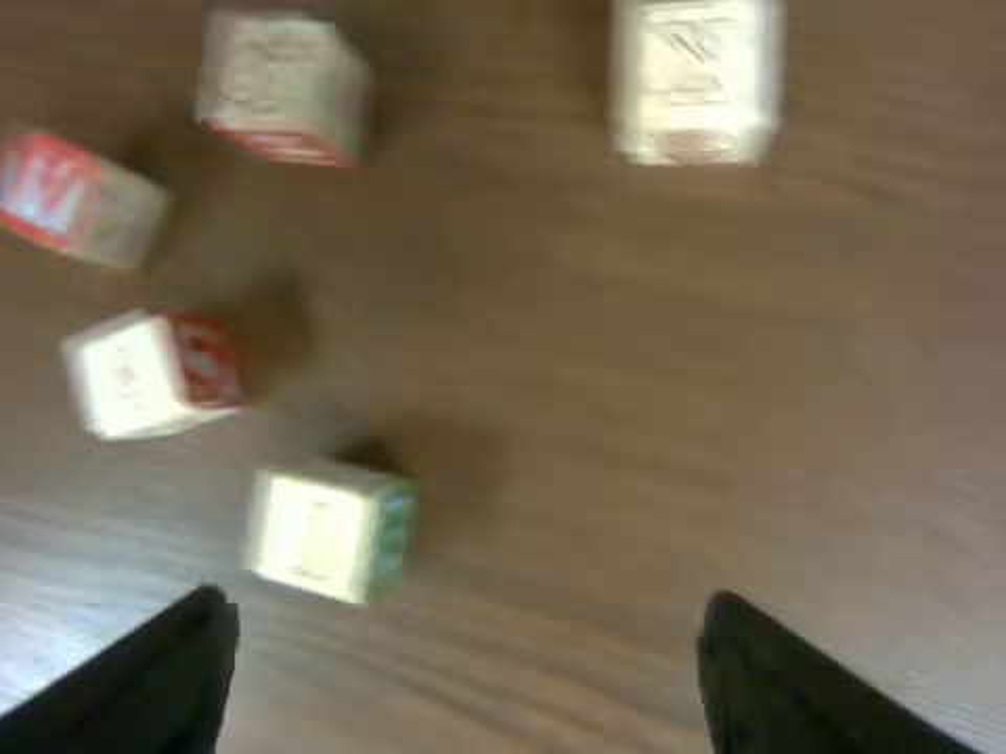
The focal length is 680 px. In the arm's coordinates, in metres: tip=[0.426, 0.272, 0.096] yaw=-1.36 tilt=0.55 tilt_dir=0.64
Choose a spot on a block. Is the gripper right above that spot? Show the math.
Block: pixel (286, 84)
Going straight down, the gripper lands at: (553, 519)
Gap right in the picture ≈ -0.068 m
Gap up in the picture ≈ 0.120 m
Picture right, in the arm's axes = (cos(yaw), sin(yaw)) = (cos(-1.36), sin(-1.36)) = (0.209, -0.978)
Picture up, in the arm's axes = (-sin(yaw), cos(yaw)) = (0.978, 0.209)
Move = gap right × picture right + gap up × picture up = -0.068 × (0.209, -0.978) + 0.120 × (0.978, 0.209) = (0.103, 0.092) m
Target = tip + move = (0.426, 0.272) + (0.103, 0.092) = (0.529, 0.364) m
Length of the move = √(0.103² + 0.092²) = 0.138 m
Lined up (within 0.02 m)? 0.138 ≥ 0.02, so no
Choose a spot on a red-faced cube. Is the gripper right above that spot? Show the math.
Red-faced cube: pixel (156, 378)
Going straight down, the gripper lands at: (553, 519)
Gap right in the picture ≈ -0.110 m
Gap up in the picture ≈ 0.040 m
Picture right, in the arm's axes = (cos(yaw), sin(yaw)) = (cos(-1.36), sin(-1.36)) = (0.209, -0.978)
Picture up, in the arm's axes = (-sin(yaw), cos(yaw)) = (0.978, 0.209)
Move = gap right × picture right + gap up × picture up = -0.110 × (0.209, -0.978) + 0.040 × (0.978, 0.209) = (0.016, 0.116) m
Target = tip + move = (0.426, 0.272) + (0.016, 0.116) = (0.442, 0.388) m
Length of the move = √(0.016² + 0.116²) = 0.117 m
Lined up (within 0.02 m)? 0.117 ≥ 0.02, so no
